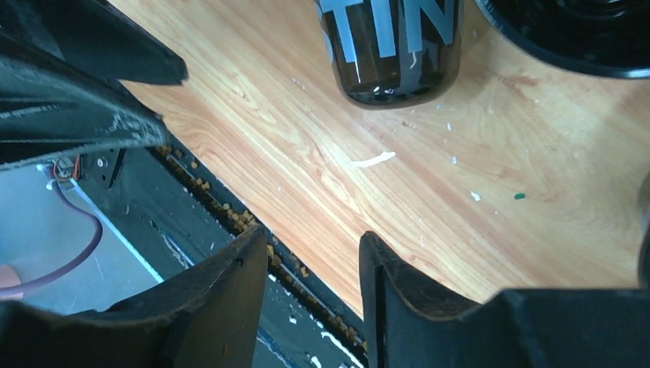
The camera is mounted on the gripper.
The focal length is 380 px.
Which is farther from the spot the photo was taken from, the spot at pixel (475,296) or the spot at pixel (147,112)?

The spot at pixel (475,296)

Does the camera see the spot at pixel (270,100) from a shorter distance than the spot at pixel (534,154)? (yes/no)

No

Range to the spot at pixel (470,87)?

0.224 m

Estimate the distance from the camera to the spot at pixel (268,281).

0.344 m

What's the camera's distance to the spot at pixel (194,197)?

0.366 m

